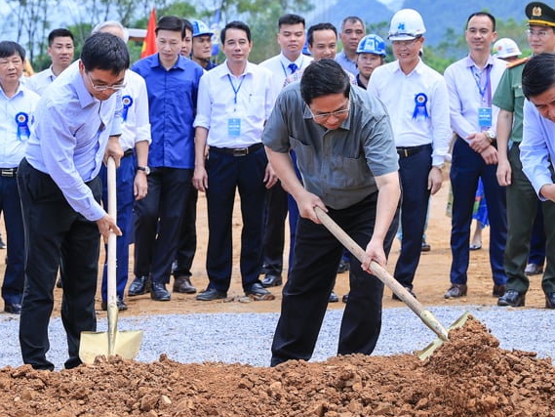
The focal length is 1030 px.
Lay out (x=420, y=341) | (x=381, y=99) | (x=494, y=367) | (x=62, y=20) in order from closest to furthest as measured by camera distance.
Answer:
1. (x=494, y=367)
2. (x=420, y=341)
3. (x=381, y=99)
4. (x=62, y=20)

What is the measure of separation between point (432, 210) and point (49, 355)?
32.7 ft

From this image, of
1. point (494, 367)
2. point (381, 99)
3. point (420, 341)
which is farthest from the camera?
point (381, 99)

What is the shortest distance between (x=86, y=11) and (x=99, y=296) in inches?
912

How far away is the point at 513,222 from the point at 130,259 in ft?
16.0

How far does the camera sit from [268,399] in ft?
14.9

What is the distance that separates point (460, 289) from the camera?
7.99 meters

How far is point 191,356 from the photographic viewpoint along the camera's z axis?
20.3 ft

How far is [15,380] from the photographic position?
189 inches

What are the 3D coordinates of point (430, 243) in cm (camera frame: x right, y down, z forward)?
(178, 41, 1200)

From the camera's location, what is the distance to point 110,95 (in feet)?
16.7

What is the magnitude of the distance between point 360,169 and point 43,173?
5.41ft

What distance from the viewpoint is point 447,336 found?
4578mm

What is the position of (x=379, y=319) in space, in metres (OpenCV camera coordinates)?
(0.54, 0.59, 5.41)

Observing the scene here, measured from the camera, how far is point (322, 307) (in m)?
5.44

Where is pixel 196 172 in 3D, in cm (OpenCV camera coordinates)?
(-64, -28, 814)

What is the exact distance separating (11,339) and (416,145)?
3.22 m

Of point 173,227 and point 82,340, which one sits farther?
point 173,227

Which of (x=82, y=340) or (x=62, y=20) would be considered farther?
(x=62, y=20)

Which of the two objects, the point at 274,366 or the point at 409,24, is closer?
the point at 274,366

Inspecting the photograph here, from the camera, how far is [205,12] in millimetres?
30506

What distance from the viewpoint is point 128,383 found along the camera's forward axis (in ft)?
15.4

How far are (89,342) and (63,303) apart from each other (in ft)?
1.78
